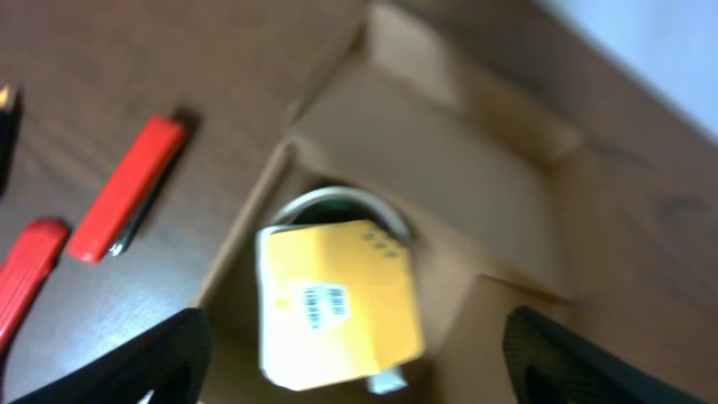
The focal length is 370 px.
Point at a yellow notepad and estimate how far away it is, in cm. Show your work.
Pixel: (340, 318)
Opposite edges: (332, 225), (344, 380)
Size in pixels = √((344 − 332)² + (380 − 225)²) = 155 px
Real size ≈ 8.2 cm
Distance from the camera = focal length × real size / size in pixels = 370 × 8.2 / 155 = 19.6 cm
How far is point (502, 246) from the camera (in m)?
0.220
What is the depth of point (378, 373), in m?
0.197
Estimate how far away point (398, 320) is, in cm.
20.3
